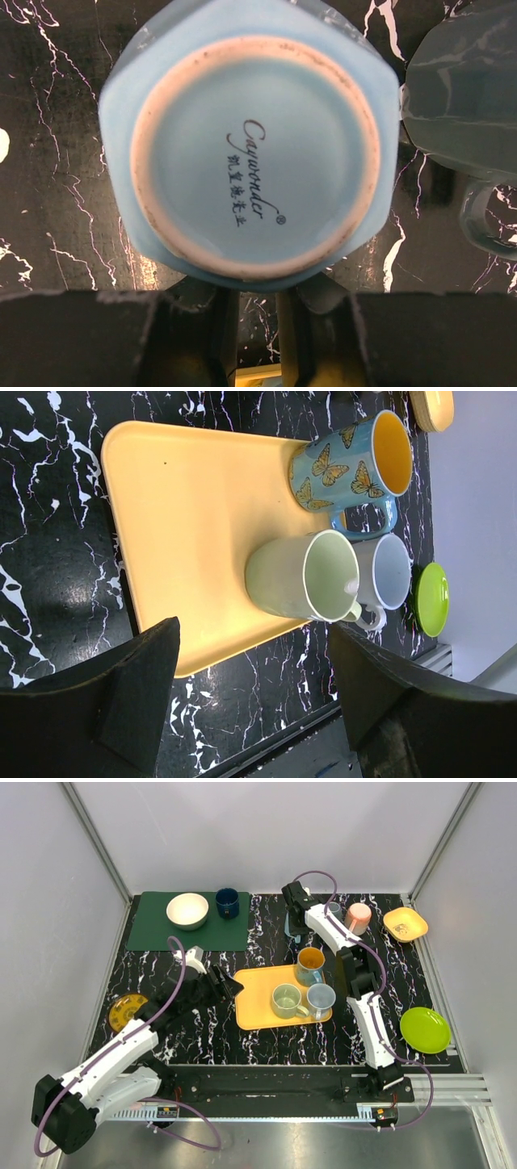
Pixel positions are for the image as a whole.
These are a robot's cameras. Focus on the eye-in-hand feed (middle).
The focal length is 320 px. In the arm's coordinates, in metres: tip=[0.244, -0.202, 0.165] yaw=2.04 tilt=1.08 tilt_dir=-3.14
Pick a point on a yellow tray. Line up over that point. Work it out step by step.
Yellow tray: pixel (186, 512)
Spot straight below the gripper: (141, 614)
Error right in the image ≈ 0.042 m
Error up in the image ≈ 0.095 m
Image right, in the arm's axes = (cos(yaw), sin(yaw)) = (cos(2.04), sin(2.04)) = (-0.452, 0.892)
Image up, in the arm's axes = (-sin(yaw), cos(yaw)) = (-0.892, -0.452)
Move = error right × image right + error up × image up = 0.042 × (-0.452, 0.892) + 0.095 × (-0.892, -0.452) = (-0.104, -0.005) m
Target = tip + move = (0.244, -0.202) + (-0.104, -0.005) = (0.140, -0.207) m
Length of the move = √((-0.104)² + (-0.005)²) = 0.104 m
Already lined up (within 0.02 m)? 0.104 ≥ 0.02, so no
